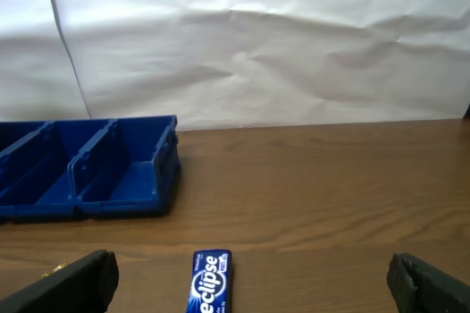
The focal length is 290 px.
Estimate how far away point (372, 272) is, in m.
0.300
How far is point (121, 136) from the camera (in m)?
0.468
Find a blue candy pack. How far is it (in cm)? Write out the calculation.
Position in the image: (210, 286)
Endpoints: (191, 285), (231, 286)
Apparent size = √((231 − 191)² + (286 − 285)²) = 40 px
Real size ≈ 3.6 cm
Distance from the camera = focal length × real size ÷ apparent size = 290 × 3.6 ÷ 40 = 26.1 cm
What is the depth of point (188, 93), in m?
0.578
